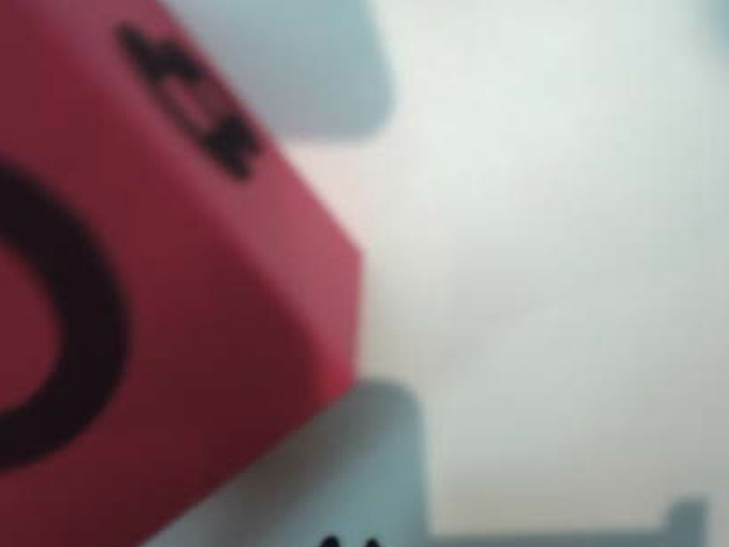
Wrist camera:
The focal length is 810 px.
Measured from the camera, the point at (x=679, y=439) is 15 cm away.
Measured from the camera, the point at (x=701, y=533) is 15 cm away.
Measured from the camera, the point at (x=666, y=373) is 14 cm away.
